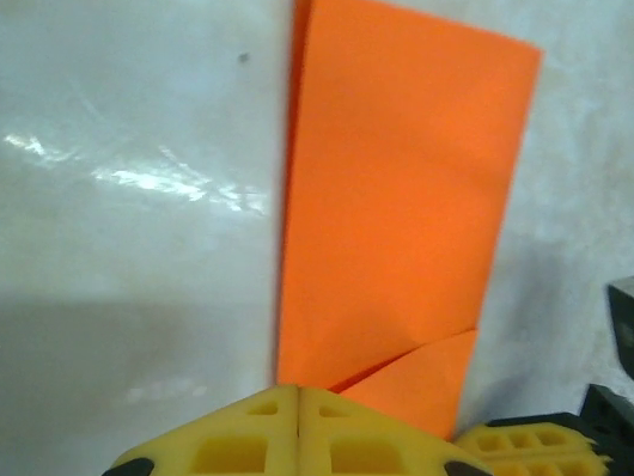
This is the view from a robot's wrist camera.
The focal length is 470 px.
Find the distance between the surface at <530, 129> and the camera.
7.4 in
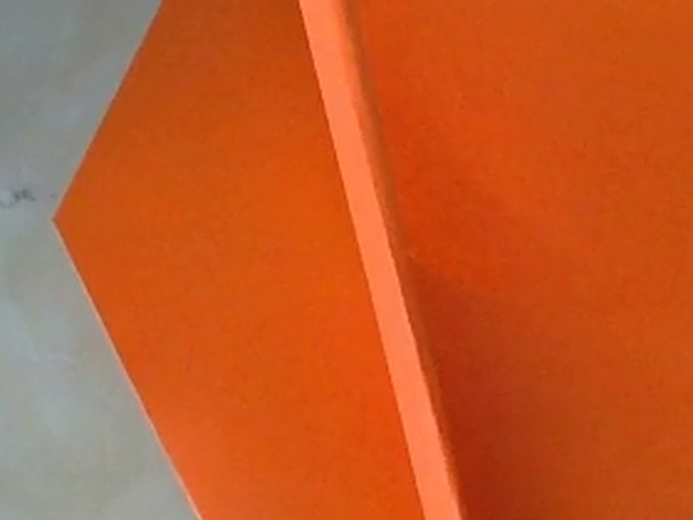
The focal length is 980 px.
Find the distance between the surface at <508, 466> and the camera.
4.0 in
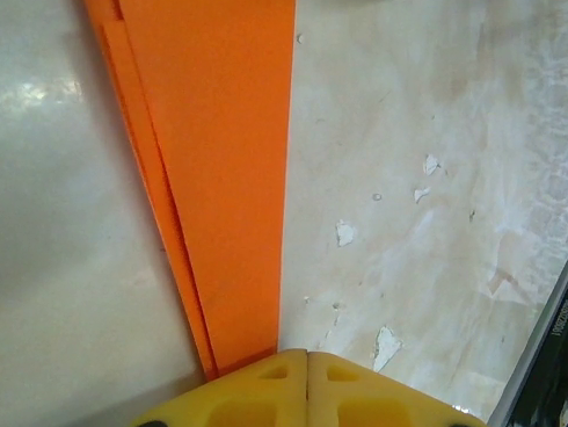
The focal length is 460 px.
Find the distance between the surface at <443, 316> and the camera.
6.3 in
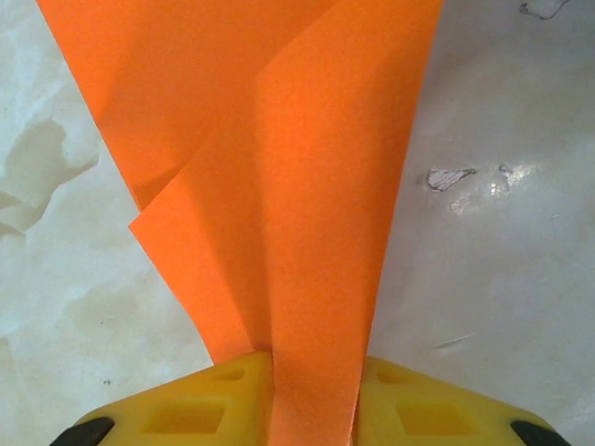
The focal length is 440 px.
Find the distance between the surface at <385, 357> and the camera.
4.5 in
